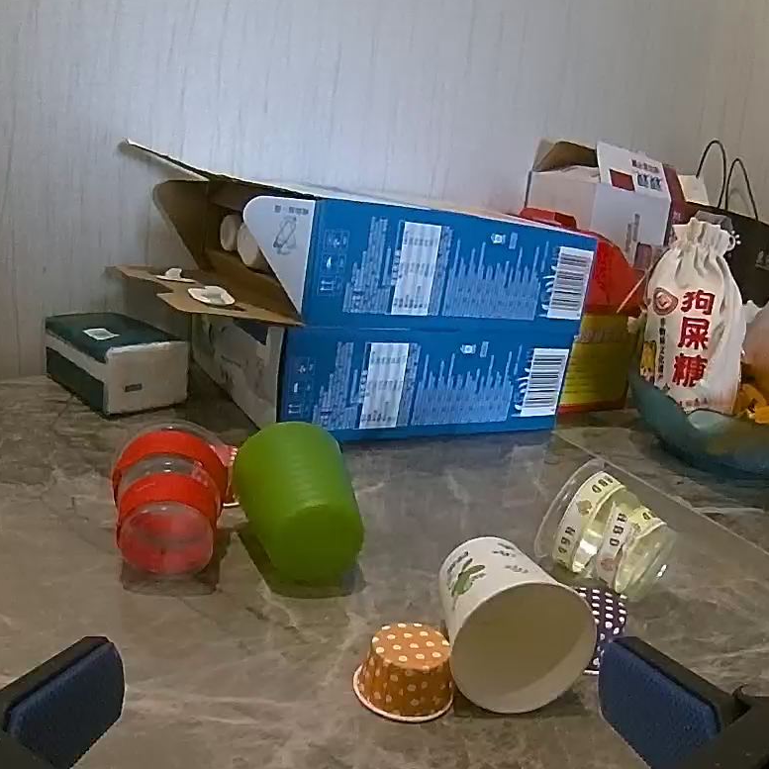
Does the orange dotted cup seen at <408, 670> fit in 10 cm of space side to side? yes
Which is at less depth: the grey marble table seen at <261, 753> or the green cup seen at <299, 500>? grey marble table
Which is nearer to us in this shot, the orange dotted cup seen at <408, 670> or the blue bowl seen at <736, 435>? orange dotted cup
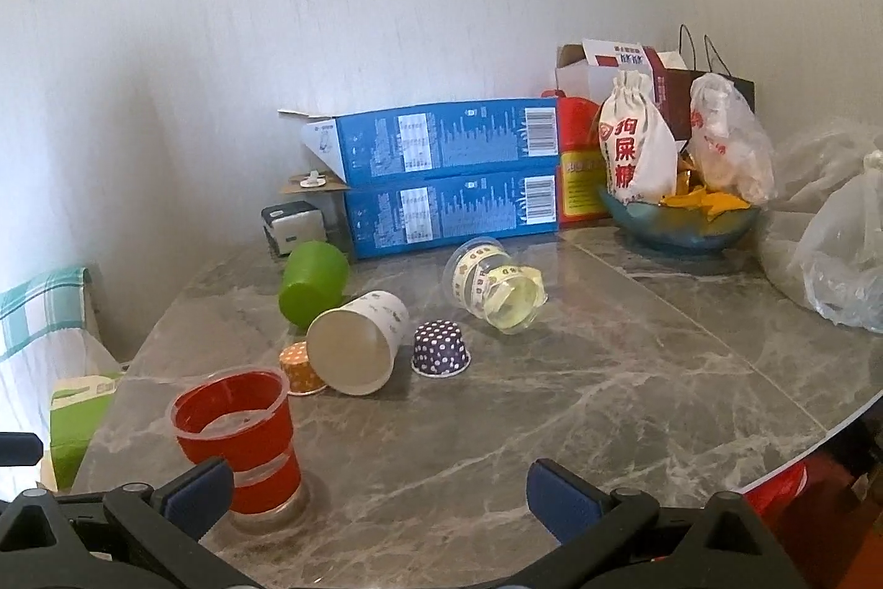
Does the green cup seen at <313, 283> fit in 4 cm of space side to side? no
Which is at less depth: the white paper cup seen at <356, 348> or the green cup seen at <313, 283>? white paper cup
